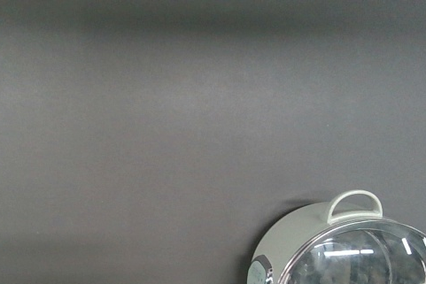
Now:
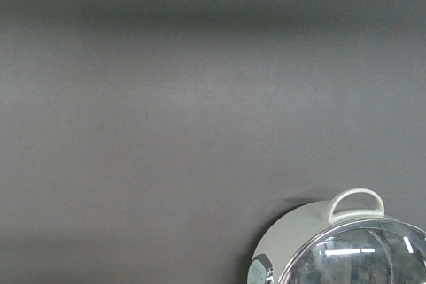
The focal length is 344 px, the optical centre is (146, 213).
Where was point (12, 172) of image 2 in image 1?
[14, 174]
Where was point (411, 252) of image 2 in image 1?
[409, 253]
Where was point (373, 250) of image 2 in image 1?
[371, 251]
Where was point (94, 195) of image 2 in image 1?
[95, 196]
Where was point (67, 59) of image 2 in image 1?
[69, 63]
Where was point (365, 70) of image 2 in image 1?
[363, 73]
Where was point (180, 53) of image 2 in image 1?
[180, 57]
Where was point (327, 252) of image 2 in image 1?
[326, 253]
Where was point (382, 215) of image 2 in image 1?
[380, 216]
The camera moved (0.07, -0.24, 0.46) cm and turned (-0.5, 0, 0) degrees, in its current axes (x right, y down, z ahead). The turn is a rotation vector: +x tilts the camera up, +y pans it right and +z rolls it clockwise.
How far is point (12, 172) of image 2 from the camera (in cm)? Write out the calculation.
In image 1: (14, 174)
Lens distortion: small
With the camera's turn undone = (14, 174) rotated by (0.5, 0, 0) degrees = (14, 171)
Shift in x = 14 - 12 = 2 px, too small to triangulate
Depth ~ 55.9 cm
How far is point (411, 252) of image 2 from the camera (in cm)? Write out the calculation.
In image 1: (409, 253)
Lens distortion: small
With the camera's turn undone = (409, 253) rotated by (0.5, 0, 0) degrees = (409, 250)
Shift in x = 409 - 411 = -2 px, too small to triangulate
Depth ~ 46.1 cm
